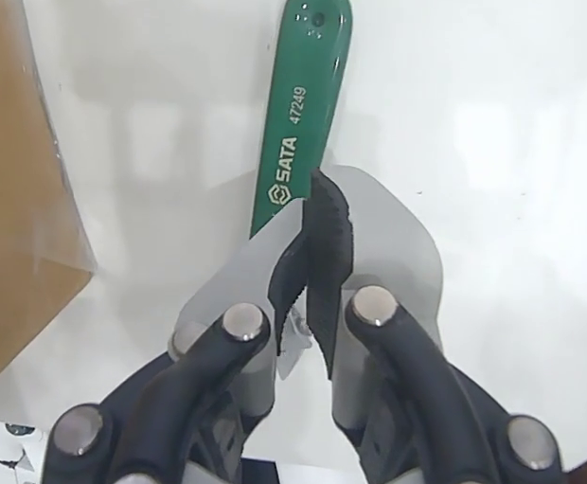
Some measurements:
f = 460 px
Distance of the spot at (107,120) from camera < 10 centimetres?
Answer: No
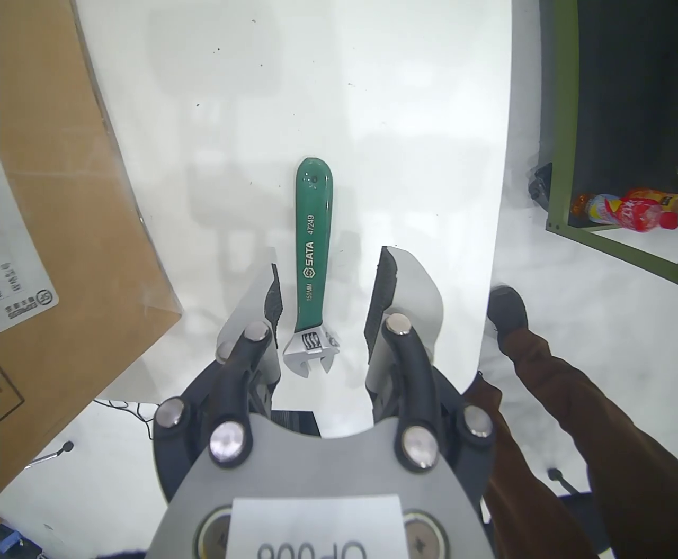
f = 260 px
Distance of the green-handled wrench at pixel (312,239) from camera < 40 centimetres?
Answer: Yes
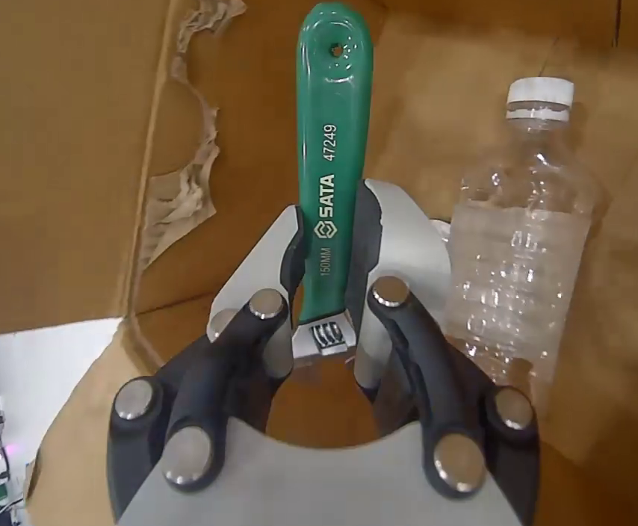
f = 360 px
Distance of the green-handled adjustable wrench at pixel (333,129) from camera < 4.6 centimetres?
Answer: No
